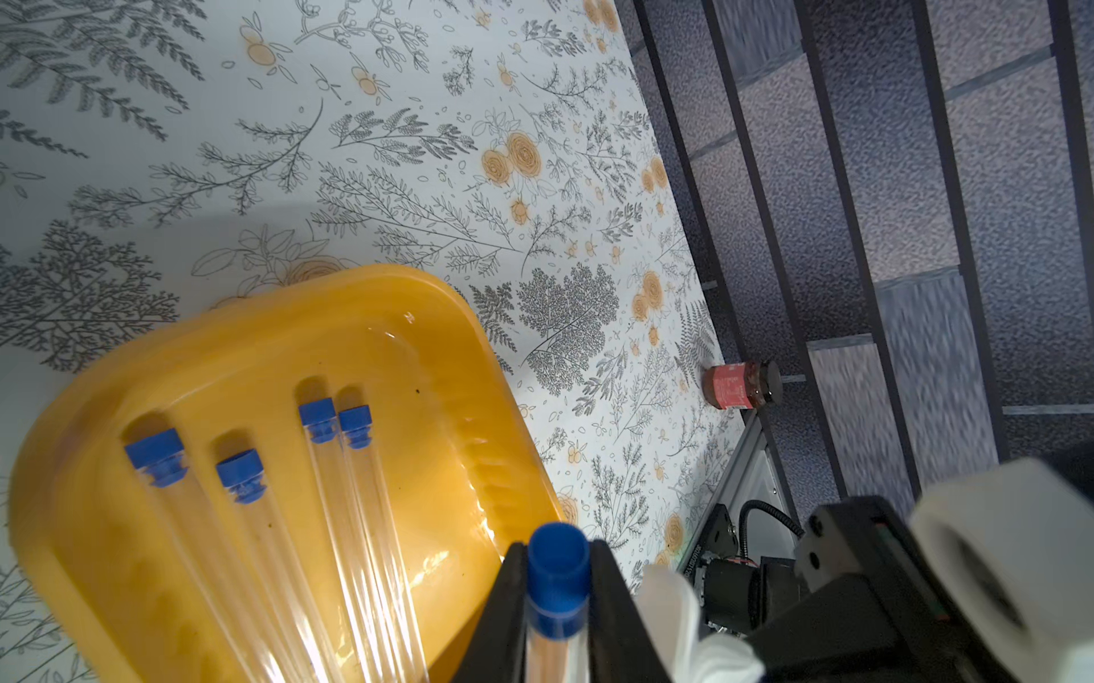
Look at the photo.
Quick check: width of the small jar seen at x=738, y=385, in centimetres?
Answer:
Side to side, the width of the small jar seen at x=738, y=385 is about 5.5 cm.
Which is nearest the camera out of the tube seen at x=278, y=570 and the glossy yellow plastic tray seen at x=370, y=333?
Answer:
Depth-wise, of the tube seen at x=278, y=570 and the glossy yellow plastic tray seen at x=370, y=333, the nearer is the tube.
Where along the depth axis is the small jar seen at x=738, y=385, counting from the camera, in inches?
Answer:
Along the camera's viewing axis, the small jar seen at x=738, y=385 is 19.2 in out.
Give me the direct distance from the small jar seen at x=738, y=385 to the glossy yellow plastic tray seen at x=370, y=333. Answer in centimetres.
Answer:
distance from the small jar seen at x=738, y=385 to the glossy yellow plastic tray seen at x=370, y=333 is roughly 43.4 cm
